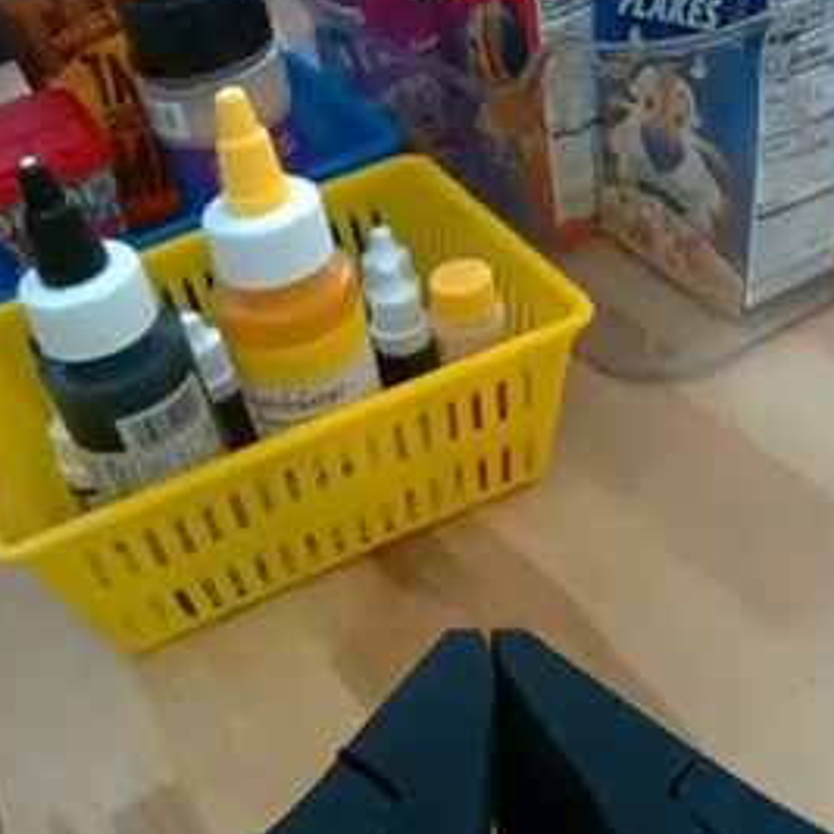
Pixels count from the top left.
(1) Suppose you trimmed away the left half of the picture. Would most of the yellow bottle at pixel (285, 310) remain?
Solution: no
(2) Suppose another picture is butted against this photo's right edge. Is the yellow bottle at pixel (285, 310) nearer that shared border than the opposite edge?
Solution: no
